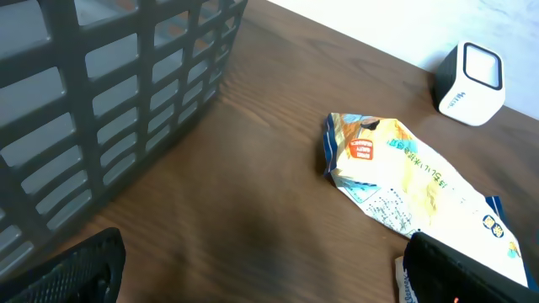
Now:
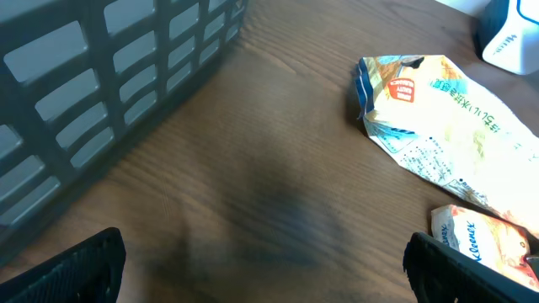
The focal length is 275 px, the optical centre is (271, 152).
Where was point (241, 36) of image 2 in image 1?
[220, 91]
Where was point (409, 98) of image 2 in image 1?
[368, 156]
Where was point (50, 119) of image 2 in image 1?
[33, 192]
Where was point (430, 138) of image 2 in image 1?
[391, 189]
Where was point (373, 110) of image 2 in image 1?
[336, 168]
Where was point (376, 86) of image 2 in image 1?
[339, 144]
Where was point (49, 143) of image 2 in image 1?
[28, 212]
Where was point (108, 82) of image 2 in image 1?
[90, 152]
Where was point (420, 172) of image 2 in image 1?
[384, 221]
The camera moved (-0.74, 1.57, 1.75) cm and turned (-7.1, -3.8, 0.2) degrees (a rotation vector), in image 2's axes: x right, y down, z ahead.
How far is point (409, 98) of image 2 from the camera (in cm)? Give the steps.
In image 1: (368, 156)
Lens distortion: small
Without the rotation = (368, 156) rotated by (7.1, 3.8, -0.2) degrees = (390, 121)
Disparity in y = 121 - 98 = 23 px
Pixels from centre = 121 - 152 = -31 px
Depth = (focal length × move down - pixels from centre × move ahead) / disparity = (275 × 1.57 - (-31) × 1.75) / 23 = (431.75 - (-54.25)) / 23 = 486 / 23 = 21.1 cm
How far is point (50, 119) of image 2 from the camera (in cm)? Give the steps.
In image 1: (33, 192)
Lens distortion: small
Without the rotation = (33, 192) rotated by (7.1, 3.8, -0.2) degrees = (65, 157)
Disparity in y = 157 - 119 = 38 px
Pixels from centre = 157 - 152 = 5 px
Depth = (focal length × move down - pixels from centre × move ahead) / disparity = (275 × 1.57 - 5 × 1.75) / 38 = (431.75 - 8.75) / 38 = 423 / 38 = 11.1 cm
